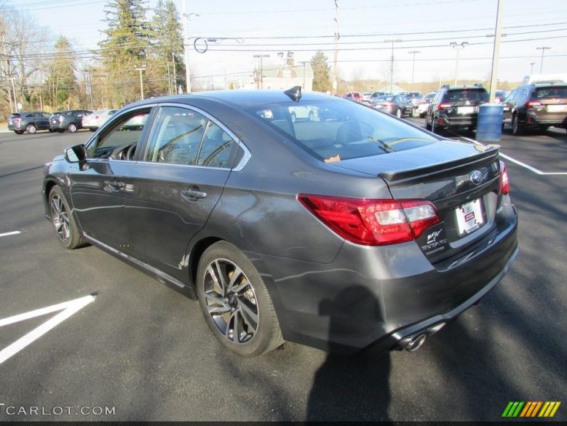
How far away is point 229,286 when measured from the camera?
2.73 metres

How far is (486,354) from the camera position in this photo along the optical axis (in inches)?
108

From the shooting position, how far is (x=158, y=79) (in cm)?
7224

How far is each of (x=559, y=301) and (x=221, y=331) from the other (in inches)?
102

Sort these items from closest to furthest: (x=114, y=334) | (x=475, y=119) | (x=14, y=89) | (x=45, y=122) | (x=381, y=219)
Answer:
1. (x=381, y=219)
2. (x=114, y=334)
3. (x=475, y=119)
4. (x=45, y=122)
5. (x=14, y=89)

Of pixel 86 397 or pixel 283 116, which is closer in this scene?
pixel 86 397

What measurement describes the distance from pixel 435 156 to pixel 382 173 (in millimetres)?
613

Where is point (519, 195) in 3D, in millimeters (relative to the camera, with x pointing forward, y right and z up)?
(6636, 3638, 274)

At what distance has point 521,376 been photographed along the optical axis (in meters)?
2.52

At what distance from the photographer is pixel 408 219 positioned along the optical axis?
2.11 metres

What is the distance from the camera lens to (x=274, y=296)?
2409 mm

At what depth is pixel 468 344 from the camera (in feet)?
9.36

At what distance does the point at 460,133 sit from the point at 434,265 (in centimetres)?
1652

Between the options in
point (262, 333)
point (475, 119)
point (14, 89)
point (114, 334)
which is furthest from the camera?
point (14, 89)

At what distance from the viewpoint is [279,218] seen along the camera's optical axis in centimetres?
229

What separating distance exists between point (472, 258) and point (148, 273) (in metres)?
2.37

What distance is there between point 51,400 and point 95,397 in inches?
9.8

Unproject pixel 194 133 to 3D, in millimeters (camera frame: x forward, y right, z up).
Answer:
(3054, -646, 574)

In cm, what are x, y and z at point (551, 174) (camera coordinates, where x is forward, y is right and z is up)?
(812, 505, 73)

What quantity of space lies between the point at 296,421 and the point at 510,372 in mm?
1321

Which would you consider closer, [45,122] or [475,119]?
[475,119]

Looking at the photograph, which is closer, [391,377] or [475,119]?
[391,377]

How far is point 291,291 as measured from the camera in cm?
231
